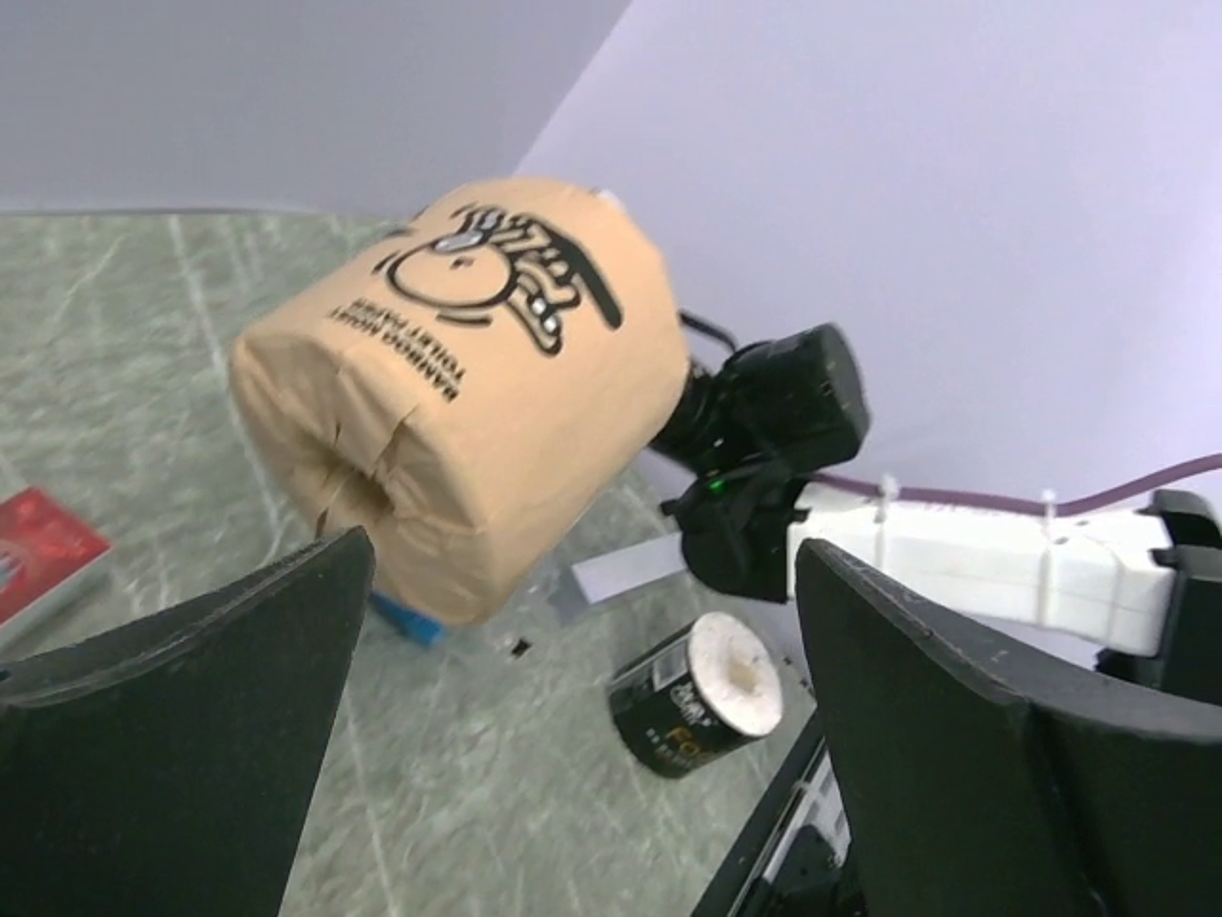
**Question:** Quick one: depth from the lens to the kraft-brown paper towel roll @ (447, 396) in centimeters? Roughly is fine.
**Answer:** 18 cm from the camera.

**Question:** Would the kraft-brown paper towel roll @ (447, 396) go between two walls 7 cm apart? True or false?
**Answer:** false

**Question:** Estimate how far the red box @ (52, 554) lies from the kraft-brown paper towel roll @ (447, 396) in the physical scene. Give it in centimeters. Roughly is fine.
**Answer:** Best guess: 34 cm.

